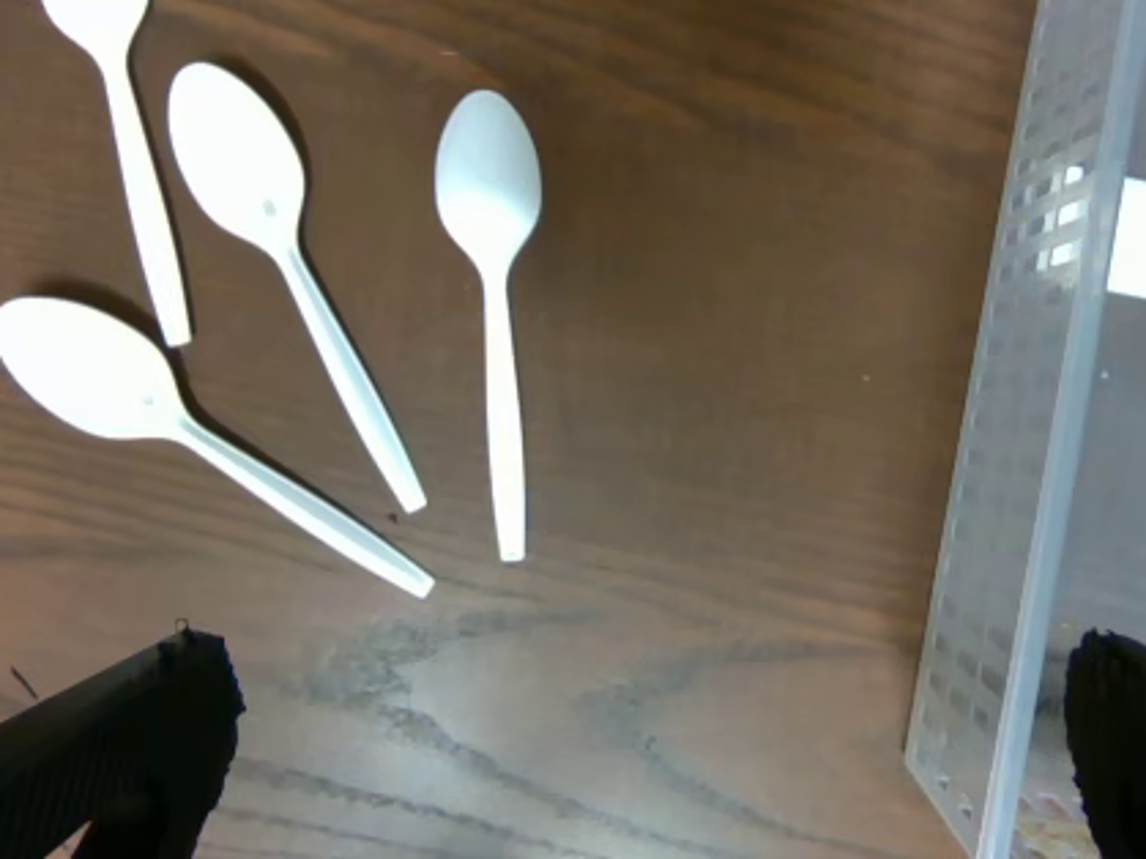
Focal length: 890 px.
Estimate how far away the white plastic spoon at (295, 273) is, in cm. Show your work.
Real span ≈ 17.2 cm
Opposite edges: (192, 67), (413, 510)
Apparent span = √((413 − 192)² + (510 − 67)²) = 495 px
Depth = focal length × real span ÷ apparent span = 890 × 17.2 ÷ 495 = 30.9 cm
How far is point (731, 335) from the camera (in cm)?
32.8
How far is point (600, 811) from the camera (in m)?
0.318
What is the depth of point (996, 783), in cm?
24.7
